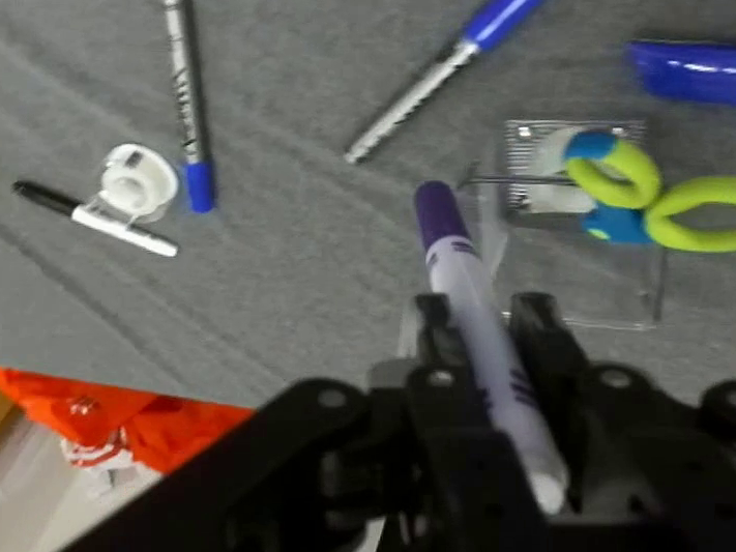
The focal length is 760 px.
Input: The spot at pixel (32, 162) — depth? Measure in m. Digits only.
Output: 0.596
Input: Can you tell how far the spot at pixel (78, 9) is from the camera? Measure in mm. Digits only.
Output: 478
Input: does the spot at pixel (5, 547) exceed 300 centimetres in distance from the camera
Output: No
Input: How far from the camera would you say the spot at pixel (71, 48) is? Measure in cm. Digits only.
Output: 50.2
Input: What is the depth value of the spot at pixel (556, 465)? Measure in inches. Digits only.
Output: 5.3
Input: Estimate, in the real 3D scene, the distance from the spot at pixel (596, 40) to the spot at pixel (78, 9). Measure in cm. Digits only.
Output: 31.8
